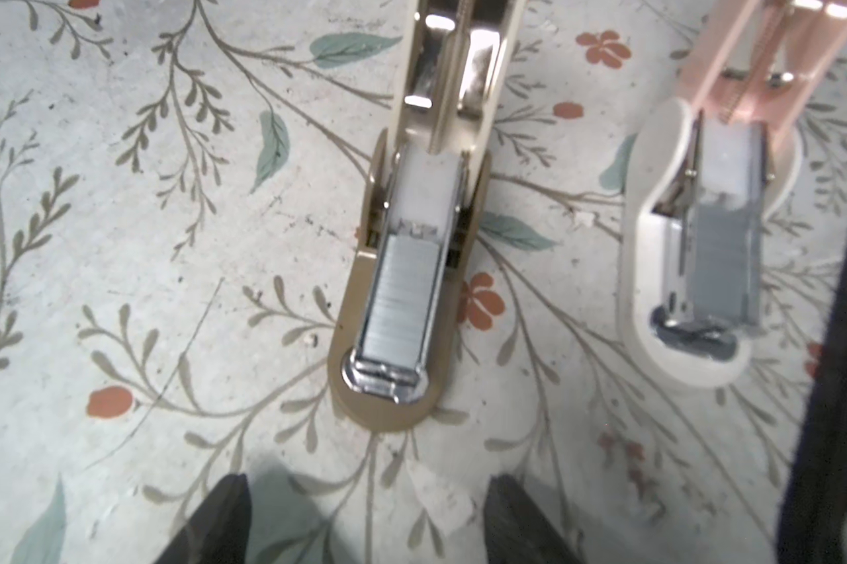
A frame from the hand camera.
Counting the beige stapler near <405, 244> and the pink stapler near <720, 244>, how many lie further left in the image than the pink stapler near <720, 244>: one or none?
one
A vertical partition drawn in the image halfway between the pink stapler near <720, 244> and the beige stapler near <405, 244> splits the picture in two. Which part holds the pink stapler near <720, 244>: left or right?
right
